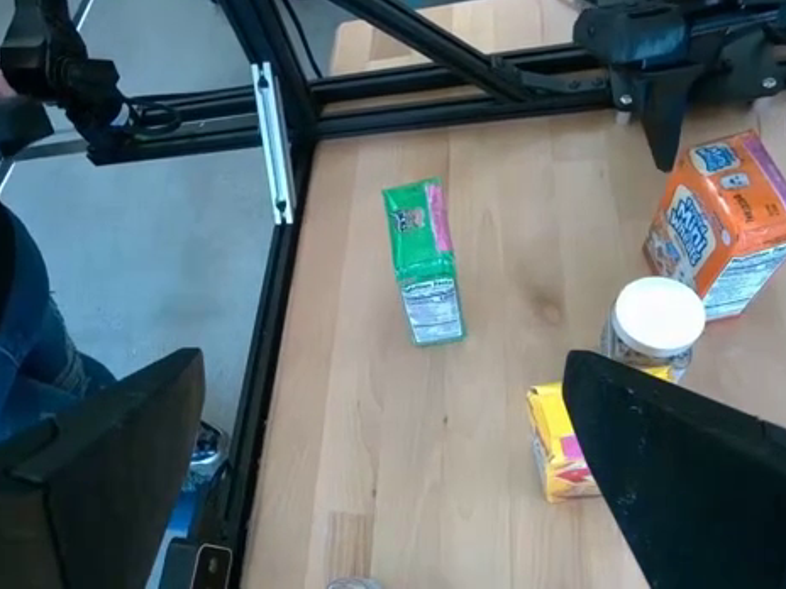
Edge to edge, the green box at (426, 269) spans 4 centimeters.
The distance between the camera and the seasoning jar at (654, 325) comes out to 30 centimeters.
